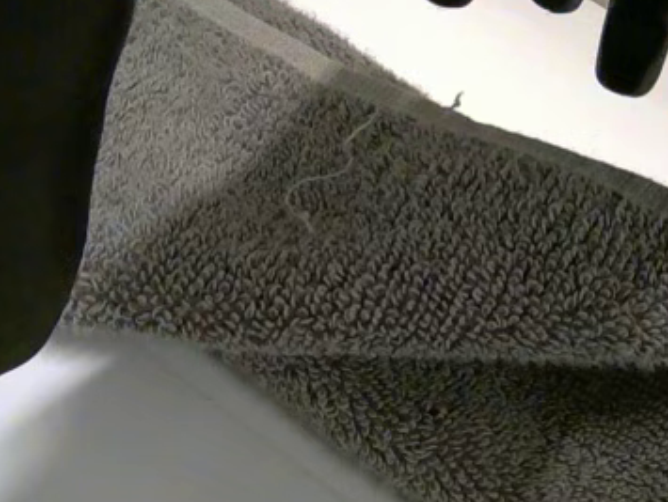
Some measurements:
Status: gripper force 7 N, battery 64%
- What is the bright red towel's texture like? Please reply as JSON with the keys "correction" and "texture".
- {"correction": "The towel is not bright red; it is a brownish grey.", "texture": "looped terry cloth"}
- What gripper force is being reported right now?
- The reported gripper force is 7 N.
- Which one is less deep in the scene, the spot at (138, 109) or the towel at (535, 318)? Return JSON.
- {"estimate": "towel at (535, 318)"}
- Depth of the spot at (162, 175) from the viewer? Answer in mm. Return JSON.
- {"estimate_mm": 167}
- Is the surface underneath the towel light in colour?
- Yes, the towel is lying on a pale, whitish surface.
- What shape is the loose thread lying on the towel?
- Thin and wavy, like a squiggle
